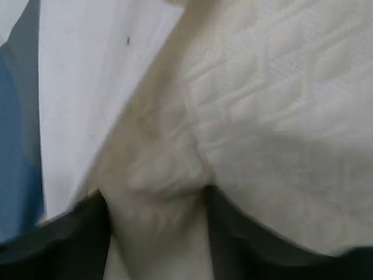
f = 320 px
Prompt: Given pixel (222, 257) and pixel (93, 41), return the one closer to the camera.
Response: Pixel (222, 257)

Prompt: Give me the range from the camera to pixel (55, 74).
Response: 152 mm

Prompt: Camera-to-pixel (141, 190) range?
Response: 135 mm

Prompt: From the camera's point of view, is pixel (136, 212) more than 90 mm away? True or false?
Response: True

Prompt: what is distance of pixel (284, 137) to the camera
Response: 124 mm

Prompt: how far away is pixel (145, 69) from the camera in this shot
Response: 126 mm

